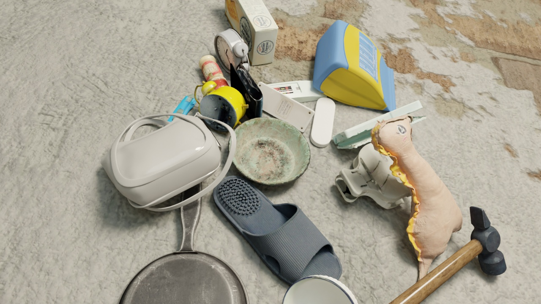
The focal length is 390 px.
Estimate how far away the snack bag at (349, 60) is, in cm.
89.4
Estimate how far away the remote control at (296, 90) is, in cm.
86.6
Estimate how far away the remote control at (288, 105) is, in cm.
81.9
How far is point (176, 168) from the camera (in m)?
0.641
